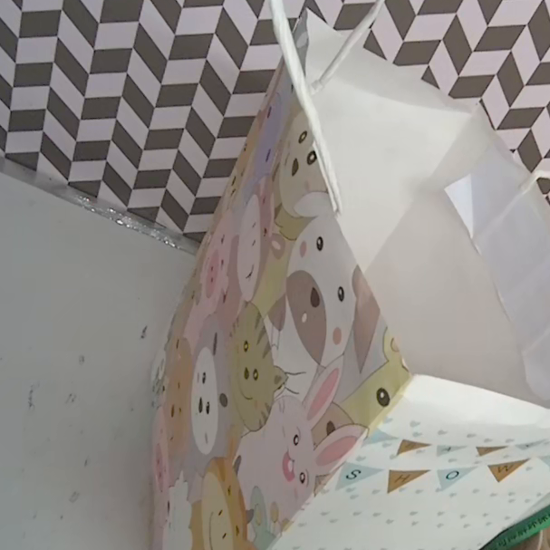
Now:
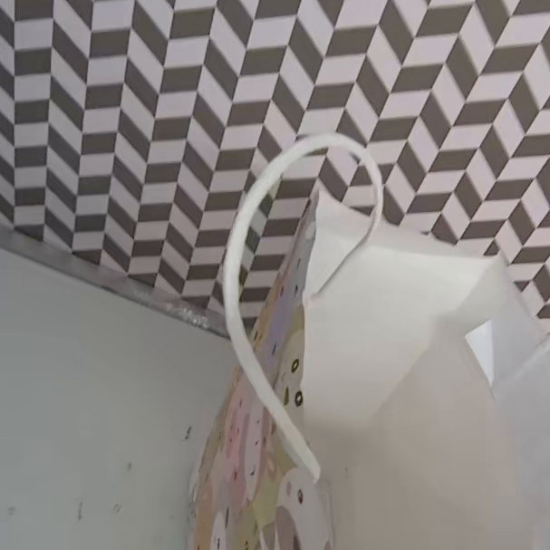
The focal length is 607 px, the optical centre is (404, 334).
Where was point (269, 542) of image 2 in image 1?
[277, 319]
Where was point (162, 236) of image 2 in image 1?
[108, 137]
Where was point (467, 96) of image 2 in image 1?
out of view
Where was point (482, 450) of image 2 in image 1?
[464, 297]
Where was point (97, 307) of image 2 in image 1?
[34, 207]
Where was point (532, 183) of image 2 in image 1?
[492, 79]
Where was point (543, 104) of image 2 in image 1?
out of view
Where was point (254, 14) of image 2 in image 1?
out of view
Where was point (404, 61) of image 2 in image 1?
out of view
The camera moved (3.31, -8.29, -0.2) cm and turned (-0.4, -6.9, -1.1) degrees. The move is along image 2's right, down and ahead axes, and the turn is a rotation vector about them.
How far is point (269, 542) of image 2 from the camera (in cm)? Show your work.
Same point in image 1: (277, 319)
Lens distortion: small, but non-square pixels can throw off triangulation
Estimated depth ≈ 23.7 cm
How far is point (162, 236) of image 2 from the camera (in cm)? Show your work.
Same point in image 1: (108, 137)
Lens distortion: small, but non-square pixels can throw off triangulation
Estimated depth ≈ 54.0 cm
